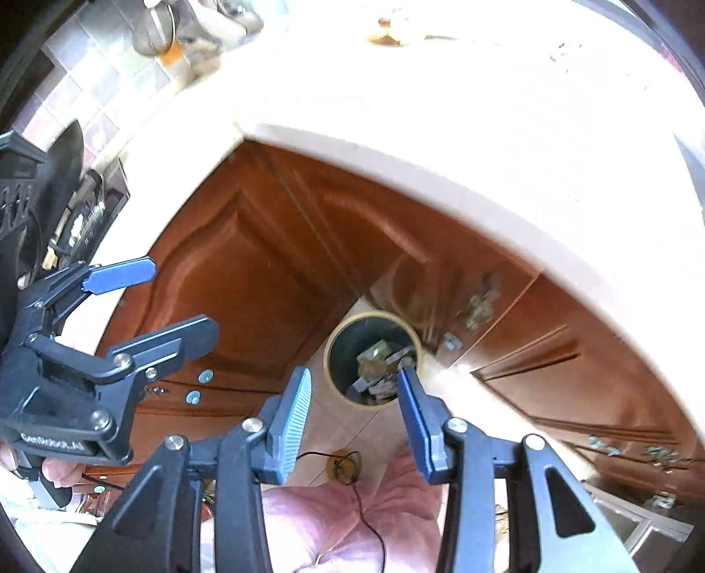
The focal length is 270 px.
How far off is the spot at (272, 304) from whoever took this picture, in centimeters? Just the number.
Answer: 55.8
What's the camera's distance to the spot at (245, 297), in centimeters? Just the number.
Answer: 47.6
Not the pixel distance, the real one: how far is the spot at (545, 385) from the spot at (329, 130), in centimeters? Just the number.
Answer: 43.6
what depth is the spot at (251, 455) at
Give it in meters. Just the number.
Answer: 0.068
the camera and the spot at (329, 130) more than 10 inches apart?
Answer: No
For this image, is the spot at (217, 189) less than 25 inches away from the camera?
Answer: Yes
